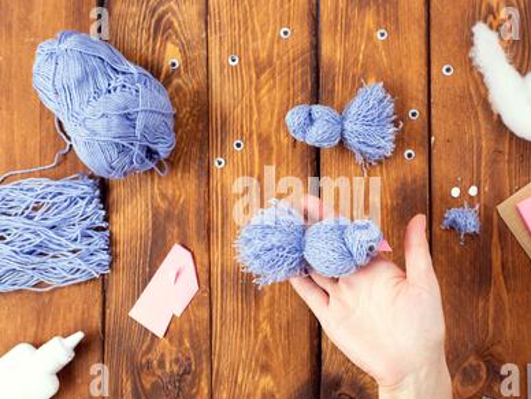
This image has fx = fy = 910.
**Question:** What size is the blue yarn ball at [104, 104] along its longest edge?
**Answer:** 5.1 inches.

**Question:** What's the actual width across the pink paper at [167, 292]?
**Answer:** 1.5 inches.

**Question:** How long do you think the pink paper at [167, 292] is?
**Answer:** 2.9 inches.

**Question:** Width of the glue bottle cap please.
**Answer:** 0.9 inches.

